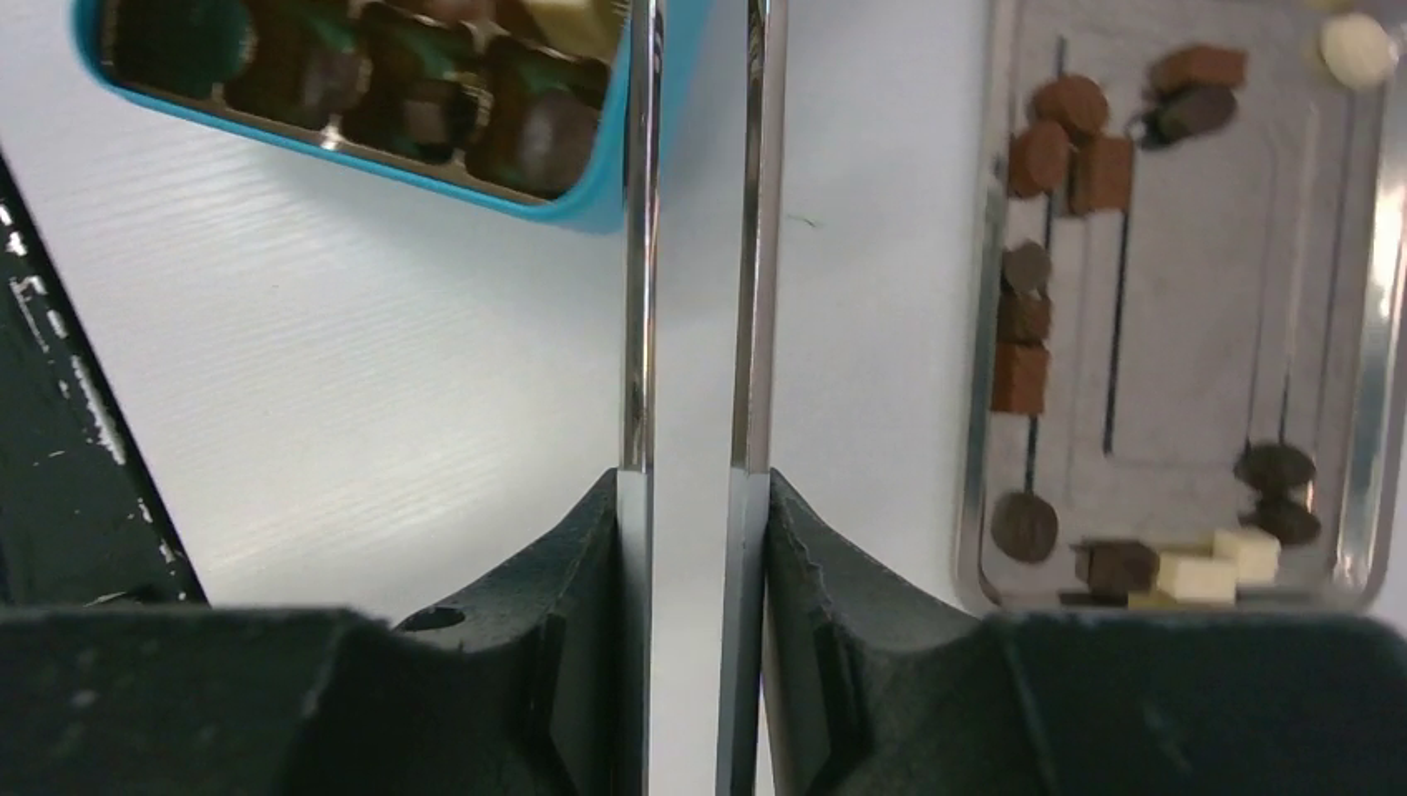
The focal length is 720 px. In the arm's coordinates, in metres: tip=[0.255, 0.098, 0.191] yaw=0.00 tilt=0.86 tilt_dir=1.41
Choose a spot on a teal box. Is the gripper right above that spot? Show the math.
Teal box: pixel (588, 208)
Where the gripper would land: (624, 419)
Error right in the picture ≈ -0.019 m
Error up in the picture ≈ 0.071 m
Picture right, in the arm's axes = (cos(yaw), sin(yaw)) = (cos(0.00), sin(0.00)) = (1.000, 0.000)
Picture up, in the arm's axes = (-sin(yaw), cos(yaw)) = (0.000, 1.000)
Move = error right × picture right + error up × picture up = -0.019 × (1.000, 0.000) + 0.071 × (0.000, 1.000) = (-0.019, 0.071) m
Target = tip + move = (0.255, 0.098) + (-0.019, 0.071) = (0.236, 0.169) m
Distance to move = √((-0.019)² + 0.071²) = 0.073 m
Lined up (within 0.02 m)? 0.073 ≥ 0.02, so no
